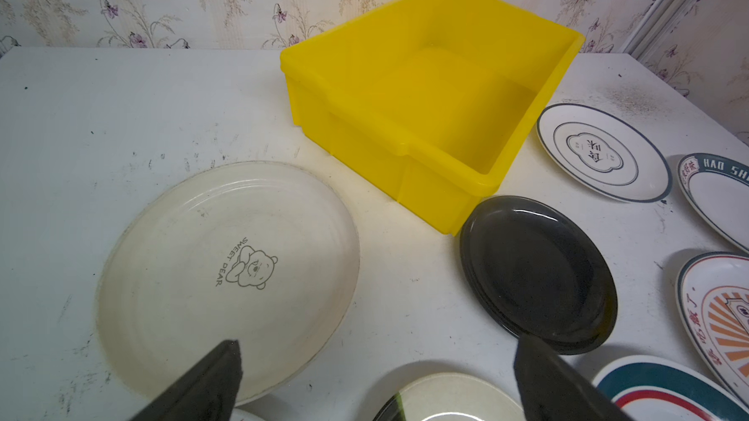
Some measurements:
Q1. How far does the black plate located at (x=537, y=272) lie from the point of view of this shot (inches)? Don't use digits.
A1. eleven inches

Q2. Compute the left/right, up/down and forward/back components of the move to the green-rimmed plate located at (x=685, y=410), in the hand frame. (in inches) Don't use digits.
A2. ten inches to the right; six inches down; three inches forward

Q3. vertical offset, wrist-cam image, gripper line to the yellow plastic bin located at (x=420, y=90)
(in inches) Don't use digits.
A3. one inch up

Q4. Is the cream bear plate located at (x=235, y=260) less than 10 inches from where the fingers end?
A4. yep

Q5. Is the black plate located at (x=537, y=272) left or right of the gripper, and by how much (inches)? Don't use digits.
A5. six inches to the right

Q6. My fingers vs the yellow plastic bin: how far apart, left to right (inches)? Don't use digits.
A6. three inches to the right

